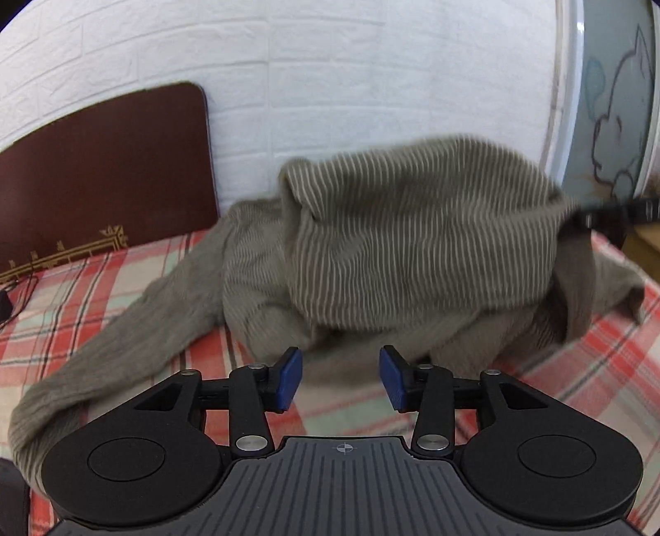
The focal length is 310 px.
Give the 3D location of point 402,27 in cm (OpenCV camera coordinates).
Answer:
(11.2, -44.7, 41.4)

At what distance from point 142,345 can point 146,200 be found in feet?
0.90

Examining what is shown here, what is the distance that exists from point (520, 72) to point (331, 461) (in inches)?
33.06

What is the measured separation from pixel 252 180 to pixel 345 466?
1.651ft

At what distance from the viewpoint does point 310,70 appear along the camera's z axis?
1.375 ft

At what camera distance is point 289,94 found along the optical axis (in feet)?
1.42

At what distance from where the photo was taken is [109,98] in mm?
309

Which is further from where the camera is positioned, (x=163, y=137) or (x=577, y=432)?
(x=163, y=137)

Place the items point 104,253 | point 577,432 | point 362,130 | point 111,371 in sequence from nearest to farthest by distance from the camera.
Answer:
point 577,432
point 111,371
point 104,253
point 362,130

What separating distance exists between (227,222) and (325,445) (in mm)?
425

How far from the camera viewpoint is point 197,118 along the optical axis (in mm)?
387

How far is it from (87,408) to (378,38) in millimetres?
645

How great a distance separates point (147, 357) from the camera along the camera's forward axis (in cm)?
24.6

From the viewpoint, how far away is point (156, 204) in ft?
1.41

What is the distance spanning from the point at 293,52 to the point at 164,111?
218 millimetres

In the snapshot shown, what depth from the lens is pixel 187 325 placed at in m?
0.28

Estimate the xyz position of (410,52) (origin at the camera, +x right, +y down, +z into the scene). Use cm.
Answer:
(13.0, -41.1, 44.9)

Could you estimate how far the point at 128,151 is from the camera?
1.200ft

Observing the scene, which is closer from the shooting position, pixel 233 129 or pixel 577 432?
pixel 577 432

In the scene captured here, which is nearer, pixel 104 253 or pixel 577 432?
pixel 577 432

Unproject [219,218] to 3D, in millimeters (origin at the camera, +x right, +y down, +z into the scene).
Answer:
(-200, -99, 487)

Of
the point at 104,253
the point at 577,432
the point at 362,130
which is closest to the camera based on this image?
the point at 577,432

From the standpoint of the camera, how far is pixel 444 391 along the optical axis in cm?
8.3
